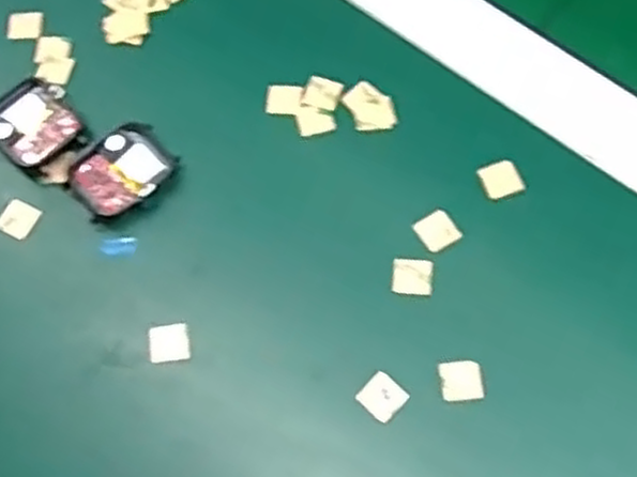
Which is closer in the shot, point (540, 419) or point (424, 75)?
point (540, 419)

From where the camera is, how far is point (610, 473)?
0.333 metres

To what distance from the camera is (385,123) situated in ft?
1.294

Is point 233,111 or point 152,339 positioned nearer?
point 152,339

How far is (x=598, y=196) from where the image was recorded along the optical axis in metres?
0.376

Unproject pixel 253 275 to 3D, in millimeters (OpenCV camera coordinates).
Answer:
(-28, 16, 364)

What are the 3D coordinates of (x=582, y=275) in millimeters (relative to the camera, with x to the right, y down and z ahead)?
(114, 16, 365)

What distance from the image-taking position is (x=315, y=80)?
15.85 inches

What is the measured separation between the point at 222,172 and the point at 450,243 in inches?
4.27

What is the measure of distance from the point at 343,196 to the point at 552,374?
0.119 meters

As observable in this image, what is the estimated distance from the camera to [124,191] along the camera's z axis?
37.3cm

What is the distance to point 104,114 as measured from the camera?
390 mm

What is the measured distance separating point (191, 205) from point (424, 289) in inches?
4.39

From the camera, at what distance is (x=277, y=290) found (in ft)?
1.184

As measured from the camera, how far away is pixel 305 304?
359 millimetres

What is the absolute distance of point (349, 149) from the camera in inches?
15.38

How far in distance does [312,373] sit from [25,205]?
0.154 metres

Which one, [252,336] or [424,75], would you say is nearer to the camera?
[252,336]

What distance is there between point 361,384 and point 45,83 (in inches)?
8.18

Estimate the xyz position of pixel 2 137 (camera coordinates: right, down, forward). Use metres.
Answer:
(-0.147, -0.047, 0.384)

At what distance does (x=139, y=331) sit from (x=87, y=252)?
44mm
